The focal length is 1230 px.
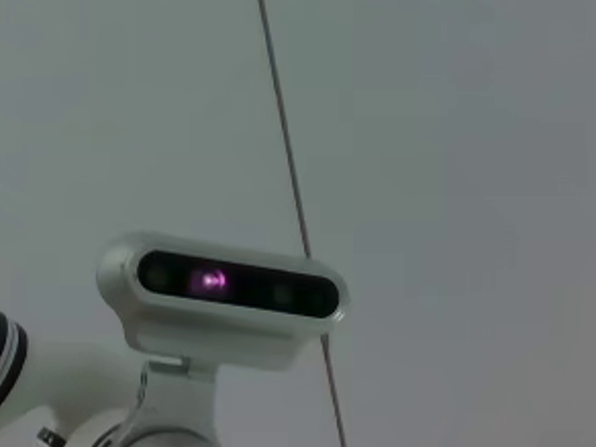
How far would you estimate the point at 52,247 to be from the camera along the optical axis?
782 millimetres

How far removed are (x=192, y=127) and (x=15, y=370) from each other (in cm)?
30.4

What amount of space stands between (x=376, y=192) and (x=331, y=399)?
140 millimetres

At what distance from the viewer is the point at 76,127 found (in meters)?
0.78

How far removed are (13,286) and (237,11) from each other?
0.751ft

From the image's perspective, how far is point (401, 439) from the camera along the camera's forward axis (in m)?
0.85

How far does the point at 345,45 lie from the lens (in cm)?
81.3

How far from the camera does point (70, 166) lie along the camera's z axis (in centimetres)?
78.0

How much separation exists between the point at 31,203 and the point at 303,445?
0.24 meters

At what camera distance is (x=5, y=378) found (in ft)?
1.70

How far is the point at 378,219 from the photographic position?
83.1 centimetres

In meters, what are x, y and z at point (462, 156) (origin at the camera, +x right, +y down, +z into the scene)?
(0.109, -0.045, 0.839)

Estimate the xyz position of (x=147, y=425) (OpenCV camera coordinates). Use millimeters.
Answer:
(-60, 80, 495)

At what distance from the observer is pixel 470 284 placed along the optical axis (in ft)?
2.79

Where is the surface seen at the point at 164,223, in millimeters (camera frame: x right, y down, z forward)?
(-86, 0, 797)

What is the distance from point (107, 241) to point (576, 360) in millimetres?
329

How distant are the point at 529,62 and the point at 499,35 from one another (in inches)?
1.09

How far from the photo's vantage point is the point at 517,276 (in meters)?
0.86
